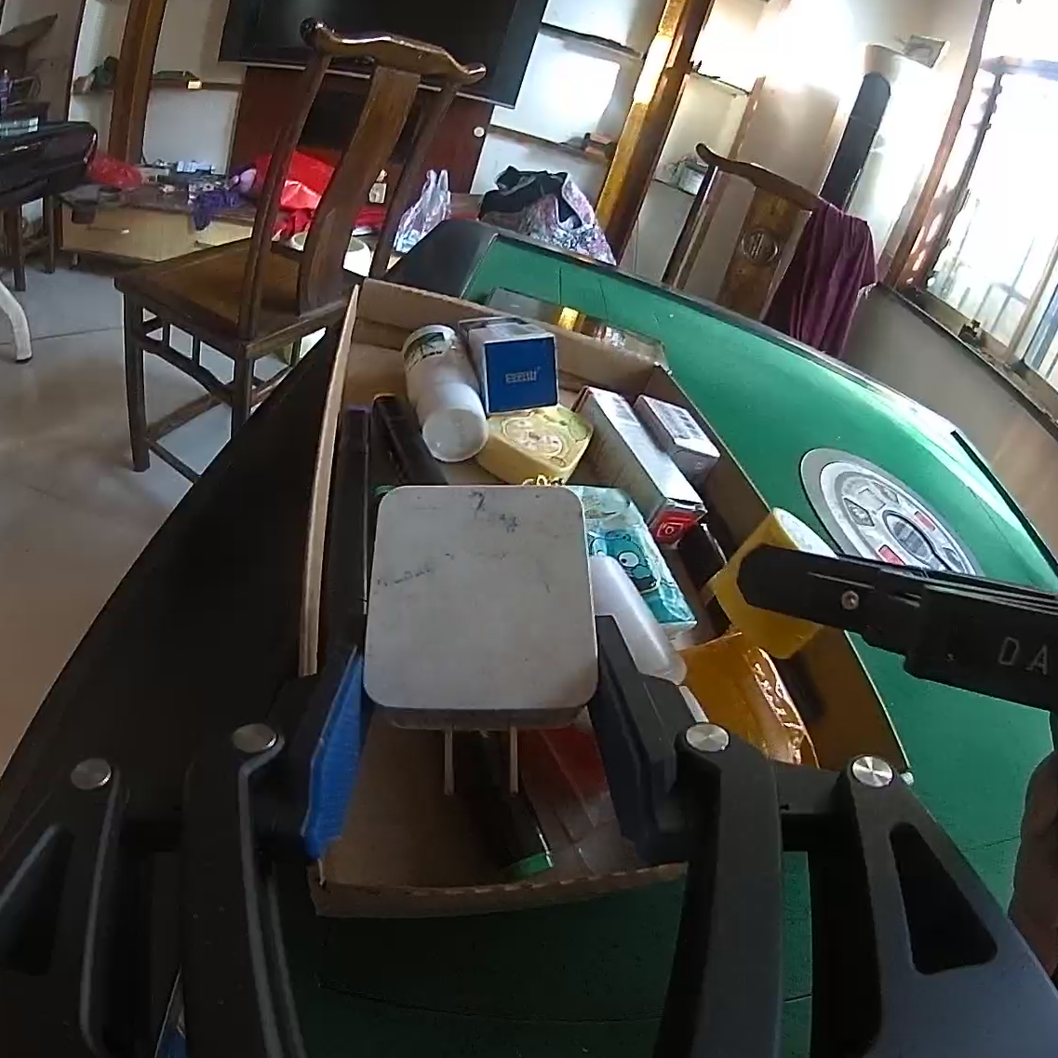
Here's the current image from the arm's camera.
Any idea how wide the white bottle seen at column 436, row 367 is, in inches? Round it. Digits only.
1
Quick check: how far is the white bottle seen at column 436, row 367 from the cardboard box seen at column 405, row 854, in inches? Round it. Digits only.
8
